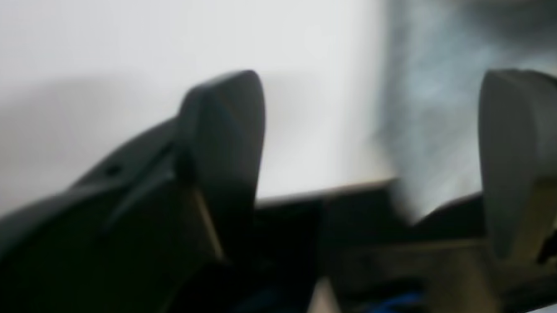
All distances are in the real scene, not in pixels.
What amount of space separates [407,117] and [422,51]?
2.8 cm

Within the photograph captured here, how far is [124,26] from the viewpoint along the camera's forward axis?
0.200 metres

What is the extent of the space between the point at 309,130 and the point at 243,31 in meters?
0.047

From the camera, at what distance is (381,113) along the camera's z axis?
0.174m

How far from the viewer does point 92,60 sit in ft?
0.708

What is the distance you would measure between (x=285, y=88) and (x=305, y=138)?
2.3 centimetres

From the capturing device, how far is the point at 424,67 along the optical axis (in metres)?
0.157

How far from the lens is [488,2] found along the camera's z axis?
0.139 m

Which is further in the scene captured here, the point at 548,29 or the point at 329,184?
the point at 329,184

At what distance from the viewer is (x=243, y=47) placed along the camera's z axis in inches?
7.16

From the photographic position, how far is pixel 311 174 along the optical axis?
0.663ft

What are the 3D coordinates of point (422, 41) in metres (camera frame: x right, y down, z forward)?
(0.051, -0.041, 0.153)

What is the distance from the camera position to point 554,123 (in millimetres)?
68

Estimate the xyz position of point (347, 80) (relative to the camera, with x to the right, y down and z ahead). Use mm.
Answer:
(27, -29, 171)

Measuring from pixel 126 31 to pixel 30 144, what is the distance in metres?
0.098

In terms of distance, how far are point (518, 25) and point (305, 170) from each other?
0.348 feet

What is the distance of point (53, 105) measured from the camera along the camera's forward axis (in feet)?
0.790

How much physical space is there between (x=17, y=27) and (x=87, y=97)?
41 mm

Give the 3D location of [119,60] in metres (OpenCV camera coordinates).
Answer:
(-0.065, -0.041, 0.210)

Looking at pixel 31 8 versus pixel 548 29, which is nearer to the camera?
pixel 548 29
